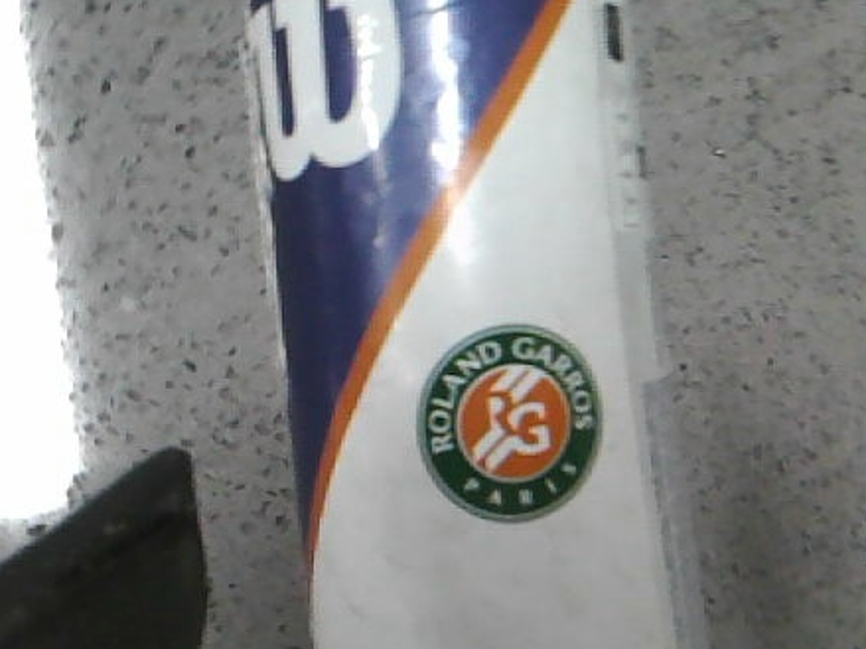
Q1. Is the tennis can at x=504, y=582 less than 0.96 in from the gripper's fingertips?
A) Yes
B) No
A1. B

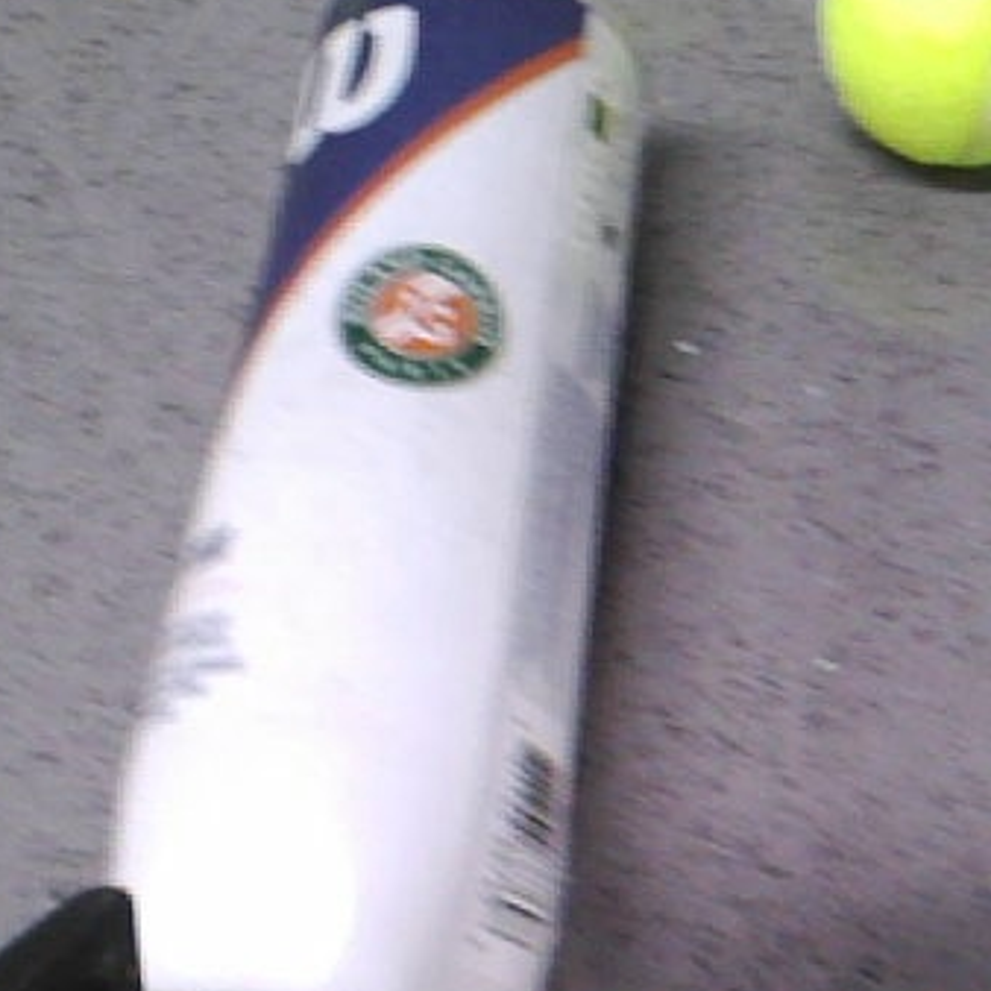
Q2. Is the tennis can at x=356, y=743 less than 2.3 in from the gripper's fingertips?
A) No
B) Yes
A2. A

